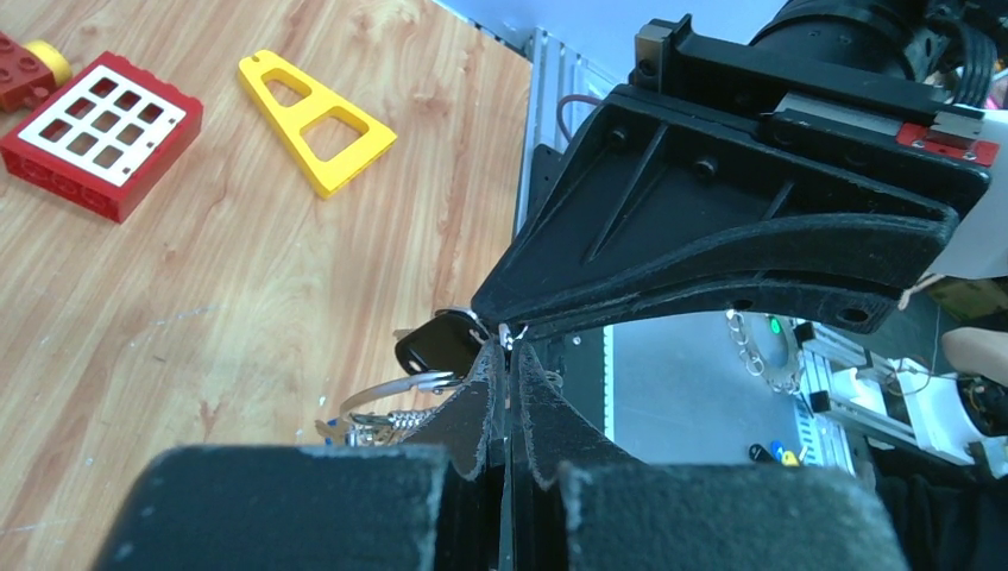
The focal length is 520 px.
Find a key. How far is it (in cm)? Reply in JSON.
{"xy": [439, 347], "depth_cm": 16.2}
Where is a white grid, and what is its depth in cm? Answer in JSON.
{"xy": [138, 149], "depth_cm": 32.6}
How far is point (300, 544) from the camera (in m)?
0.031
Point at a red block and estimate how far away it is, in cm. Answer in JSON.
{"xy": [99, 142], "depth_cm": 31.4}
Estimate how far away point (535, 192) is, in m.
0.562
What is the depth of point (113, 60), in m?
0.340
